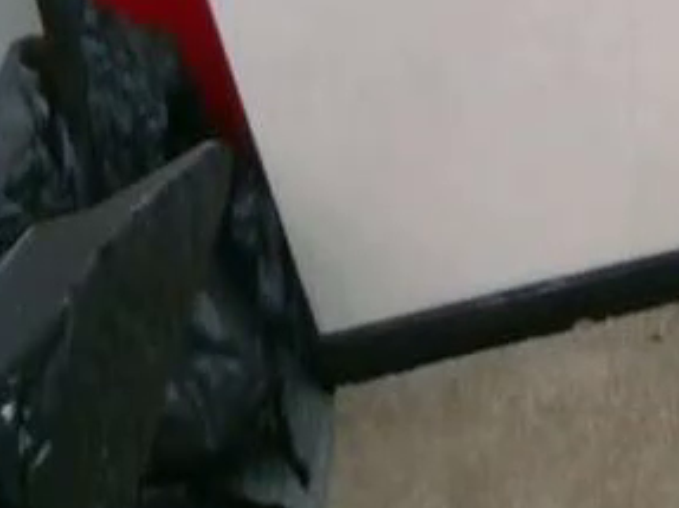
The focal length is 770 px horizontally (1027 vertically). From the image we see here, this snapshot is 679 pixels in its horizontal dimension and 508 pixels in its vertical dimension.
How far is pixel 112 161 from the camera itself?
71.8 cm

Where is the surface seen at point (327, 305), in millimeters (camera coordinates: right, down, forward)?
(-9, 39, 809)

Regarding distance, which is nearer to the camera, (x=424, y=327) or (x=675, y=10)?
(x=675, y=10)

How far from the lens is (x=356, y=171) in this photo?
71.8cm

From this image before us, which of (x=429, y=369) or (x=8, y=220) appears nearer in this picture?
(x=8, y=220)

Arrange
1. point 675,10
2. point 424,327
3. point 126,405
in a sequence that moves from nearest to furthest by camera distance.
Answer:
point 126,405 → point 675,10 → point 424,327

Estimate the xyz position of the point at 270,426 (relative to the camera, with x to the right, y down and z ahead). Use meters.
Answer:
(-0.061, 0.122, 0.764)

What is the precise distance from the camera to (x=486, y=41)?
635mm

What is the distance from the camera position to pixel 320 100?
68.3cm

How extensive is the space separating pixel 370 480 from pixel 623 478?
0.242 metres

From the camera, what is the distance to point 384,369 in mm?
832

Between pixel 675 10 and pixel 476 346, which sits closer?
pixel 675 10

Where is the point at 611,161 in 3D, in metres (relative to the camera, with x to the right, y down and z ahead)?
(0.254, -0.064, 0.684)

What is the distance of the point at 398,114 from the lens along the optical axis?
0.682 metres

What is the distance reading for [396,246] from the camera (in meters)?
0.760

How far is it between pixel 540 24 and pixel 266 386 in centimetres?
35.3

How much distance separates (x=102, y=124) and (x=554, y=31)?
40.5 cm

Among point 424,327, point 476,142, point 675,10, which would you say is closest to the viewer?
point 675,10

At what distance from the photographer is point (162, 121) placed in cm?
73.6

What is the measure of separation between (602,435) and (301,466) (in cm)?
29.7

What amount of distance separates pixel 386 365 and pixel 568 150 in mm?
269

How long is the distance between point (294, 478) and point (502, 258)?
264mm

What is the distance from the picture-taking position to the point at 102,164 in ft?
2.336
